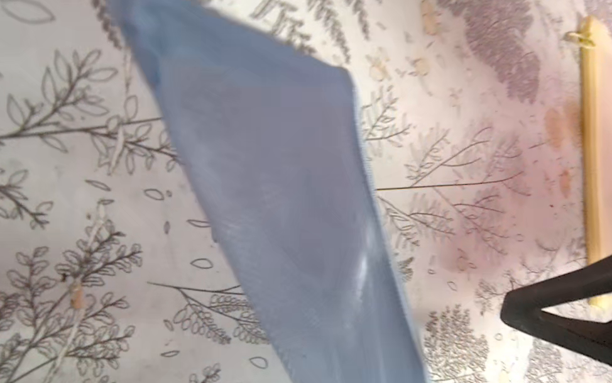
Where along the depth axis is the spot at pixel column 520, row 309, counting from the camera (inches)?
6.6 inches

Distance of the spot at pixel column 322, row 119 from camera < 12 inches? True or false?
True

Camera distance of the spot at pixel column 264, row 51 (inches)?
6.6 inches

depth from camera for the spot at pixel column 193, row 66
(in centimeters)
15.3 centimeters

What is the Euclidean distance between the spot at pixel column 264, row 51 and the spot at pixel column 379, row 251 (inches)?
3.4 inches

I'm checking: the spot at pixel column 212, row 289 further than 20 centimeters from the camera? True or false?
False

